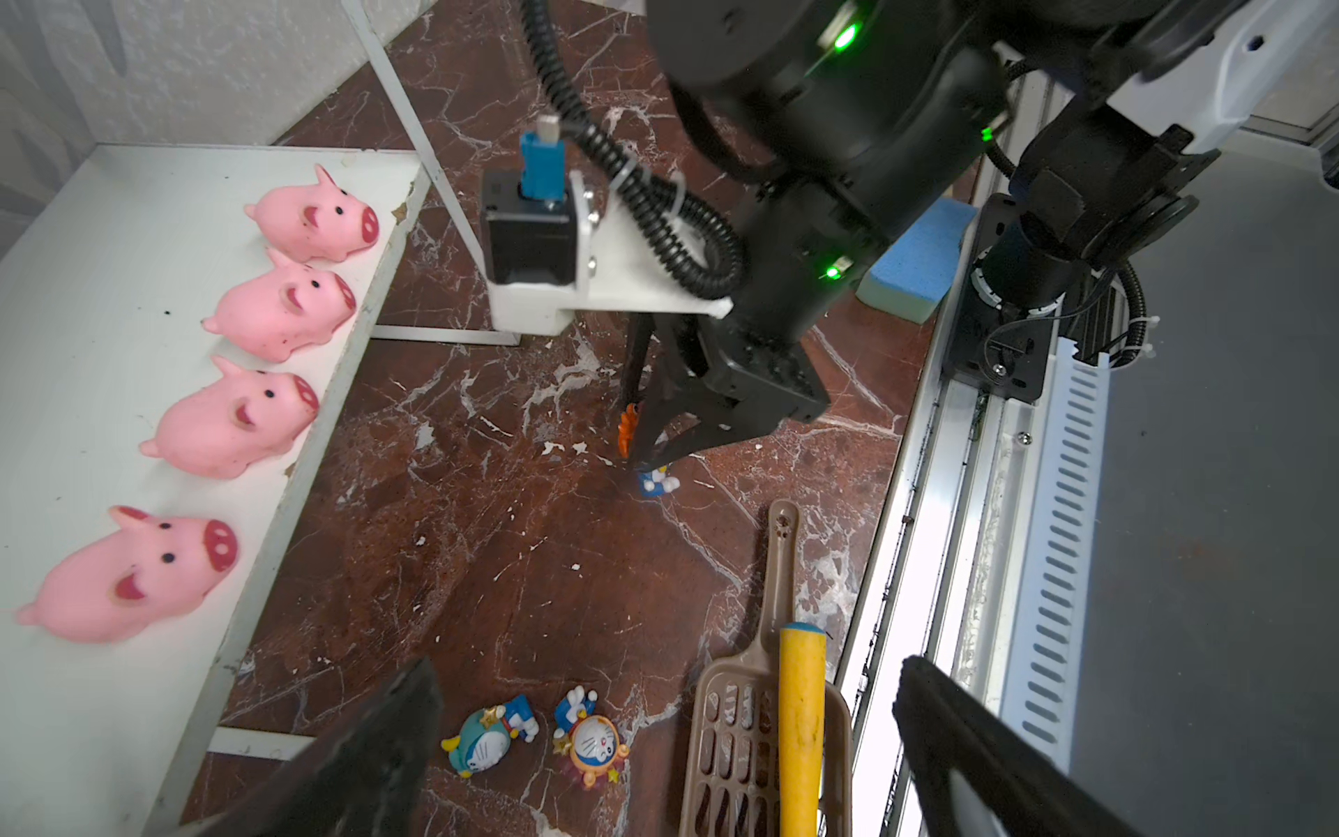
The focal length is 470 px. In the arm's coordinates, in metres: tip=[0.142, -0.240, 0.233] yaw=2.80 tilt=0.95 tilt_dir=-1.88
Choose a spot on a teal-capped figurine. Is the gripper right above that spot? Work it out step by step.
Teal-capped figurine: pixel (495, 725)
Where the gripper would land: (675, 682)
Gap right in the image ≈ -0.105 m
Gap up in the image ≈ -0.019 m
Image right, in the arm's axes = (cos(yaw), sin(yaw)) = (cos(2.80), sin(2.80)) = (-0.942, 0.335)
Image up, in the arm's axes = (-sin(yaw), cos(yaw)) = (-0.335, -0.942)
Move = gap right × image right + gap up × image up = -0.105 × (-0.942, 0.335) + (-0.019) × (-0.335, -0.942) = (0.105, -0.017) m
Goal = tip + move = (0.142, -0.240) + (0.105, -0.017) = (0.247, -0.257) m
Distance to move = √(0.105² + (-0.017)²) = 0.106 m
Lined up (within 0.02 m)? 0.106 ≥ 0.02, so no
